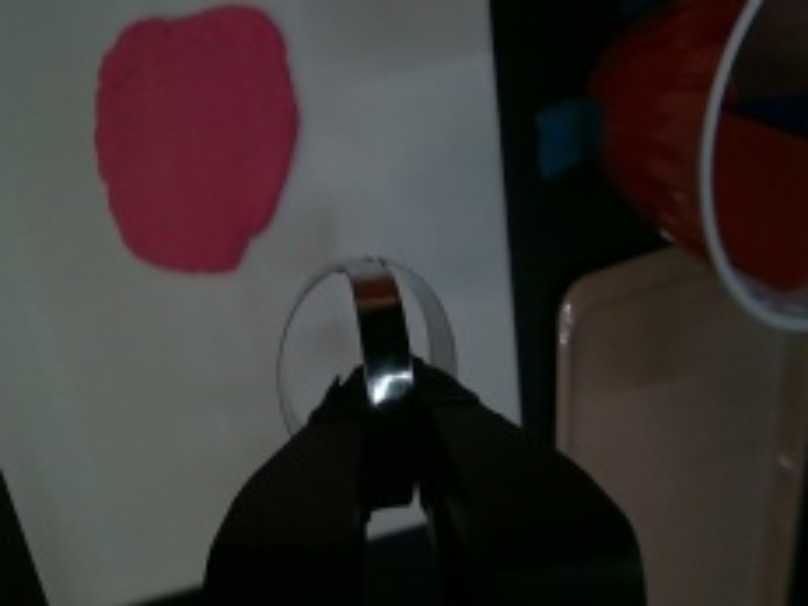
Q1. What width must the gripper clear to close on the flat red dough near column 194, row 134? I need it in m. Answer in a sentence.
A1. From the image, the width of the flat red dough near column 194, row 134 is estimated at 0.092m.

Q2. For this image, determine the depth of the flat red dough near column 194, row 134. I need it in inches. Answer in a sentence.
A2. The z-distance from the camera to the flat red dough near column 194, row 134 is 10.0in.

